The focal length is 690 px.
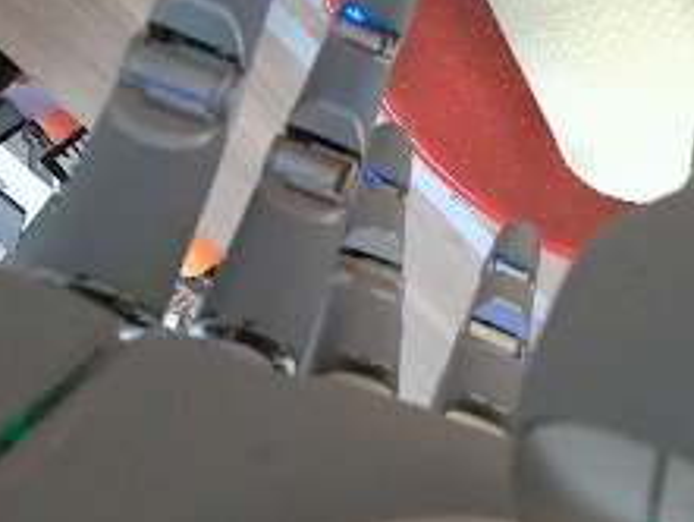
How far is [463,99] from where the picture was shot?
218 millimetres

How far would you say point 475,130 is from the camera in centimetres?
22.1

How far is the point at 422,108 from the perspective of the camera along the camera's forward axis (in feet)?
0.714

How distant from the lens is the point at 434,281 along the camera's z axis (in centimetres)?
39.4

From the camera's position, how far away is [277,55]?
325mm

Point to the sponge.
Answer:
[626,7]

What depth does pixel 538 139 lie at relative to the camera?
0.717 feet

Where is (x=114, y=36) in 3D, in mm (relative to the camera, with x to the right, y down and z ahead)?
(-120, -113, 400)

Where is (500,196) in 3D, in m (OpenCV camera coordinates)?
(0.051, -0.020, 0.222)

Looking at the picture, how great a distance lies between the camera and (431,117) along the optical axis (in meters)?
0.219

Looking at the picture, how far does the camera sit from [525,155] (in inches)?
8.65
